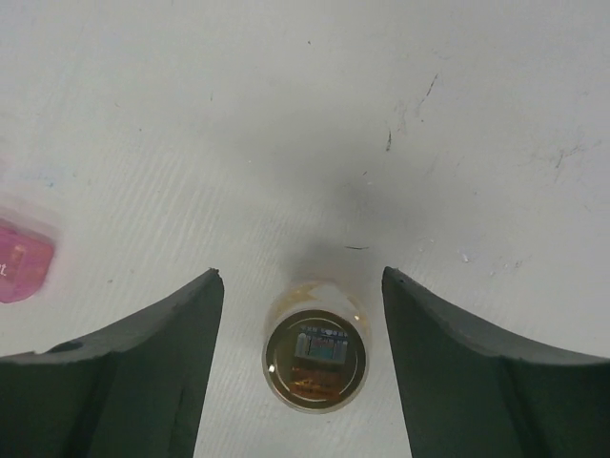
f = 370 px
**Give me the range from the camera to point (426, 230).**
9.0 inches.

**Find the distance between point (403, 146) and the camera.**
9.1 inches.

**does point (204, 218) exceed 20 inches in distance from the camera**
No.

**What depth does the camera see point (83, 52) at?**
10.0 inches.

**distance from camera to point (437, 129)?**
9.1 inches.

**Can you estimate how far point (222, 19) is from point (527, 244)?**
9.6 inches.

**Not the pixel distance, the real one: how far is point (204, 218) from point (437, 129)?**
6.2 inches.

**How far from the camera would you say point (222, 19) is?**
9.7 inches.

